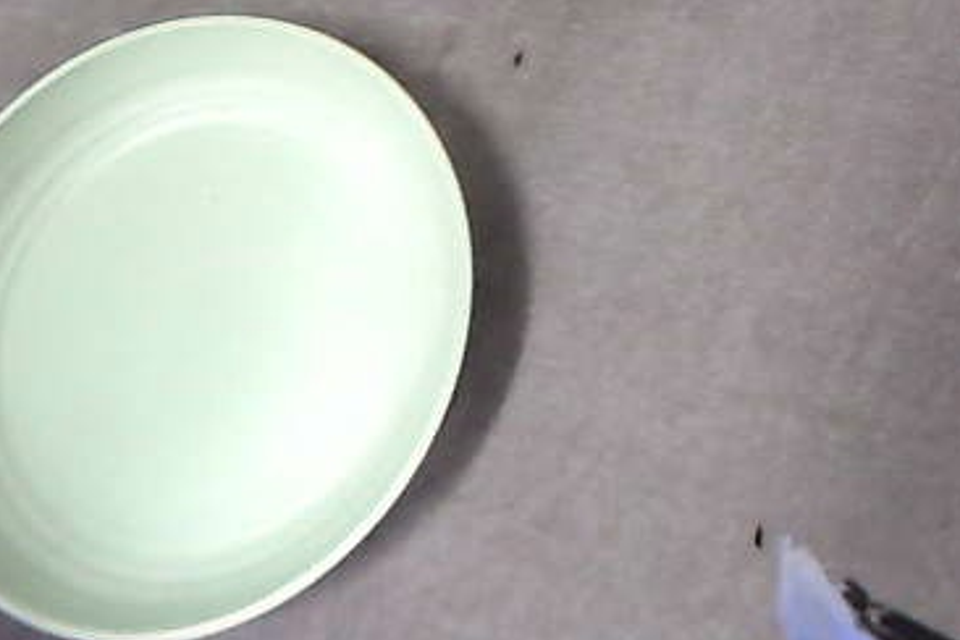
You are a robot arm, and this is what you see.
Distance from the jaw tips to the plate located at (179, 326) along the approach axis? Answer in a sentence. -> Looking down the gripper's axis, the fingertips are behind the plate by 0.242 m.
L/R offset to the plate from the tips? Answer in a sentence. -> For the fingers to line up with the plate, the hand should shift 0.066 m to the left.
